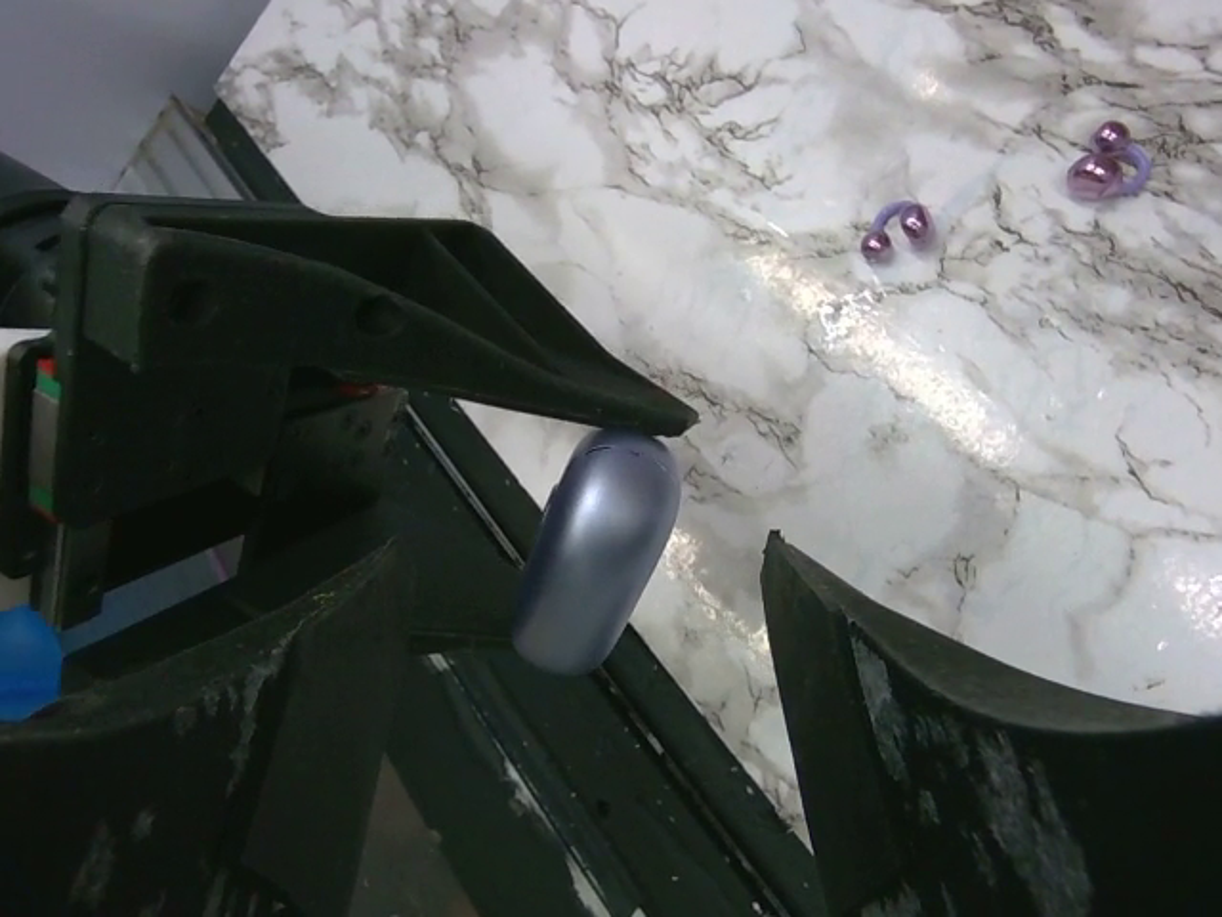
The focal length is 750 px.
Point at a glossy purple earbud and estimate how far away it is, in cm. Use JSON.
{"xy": [1096, 176], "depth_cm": 27.9}
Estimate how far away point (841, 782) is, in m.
0.098
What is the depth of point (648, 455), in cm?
16.6
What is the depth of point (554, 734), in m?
0.362
